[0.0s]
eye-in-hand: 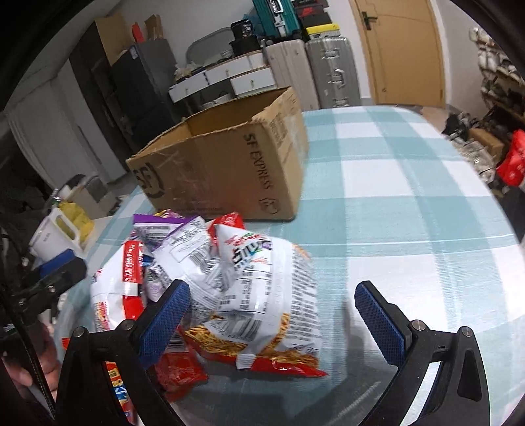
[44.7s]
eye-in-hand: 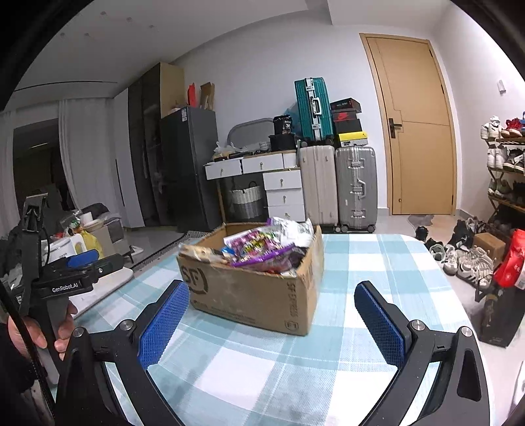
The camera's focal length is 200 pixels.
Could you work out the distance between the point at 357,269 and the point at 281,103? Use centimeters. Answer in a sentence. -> The distance is about 234.6 cm.
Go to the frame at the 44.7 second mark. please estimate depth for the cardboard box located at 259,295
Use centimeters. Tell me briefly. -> Estimated at 25.7 cm.
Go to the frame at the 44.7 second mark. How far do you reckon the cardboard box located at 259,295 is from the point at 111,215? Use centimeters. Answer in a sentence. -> That's roughly 215.8 cm.
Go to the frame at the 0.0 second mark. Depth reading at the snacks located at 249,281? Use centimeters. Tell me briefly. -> Estimated at 11.0 cm.
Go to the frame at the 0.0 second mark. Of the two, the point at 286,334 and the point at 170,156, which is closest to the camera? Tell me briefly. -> The point at 286,334, it seems.
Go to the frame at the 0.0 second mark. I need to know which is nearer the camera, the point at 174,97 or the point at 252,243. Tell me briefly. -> The point at 252,243, by the look of it.
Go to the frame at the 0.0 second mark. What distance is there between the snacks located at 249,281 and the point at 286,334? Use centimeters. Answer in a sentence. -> They're about 3.7 cm apart.
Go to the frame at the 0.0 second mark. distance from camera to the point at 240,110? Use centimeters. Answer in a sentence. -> Its depth is about 28.8 cm.
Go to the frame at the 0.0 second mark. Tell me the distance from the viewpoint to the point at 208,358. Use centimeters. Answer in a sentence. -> I'd estimate 9.9 cm.
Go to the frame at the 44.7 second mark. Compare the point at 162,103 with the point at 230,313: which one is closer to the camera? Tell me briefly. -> The point at 230,313, I think.
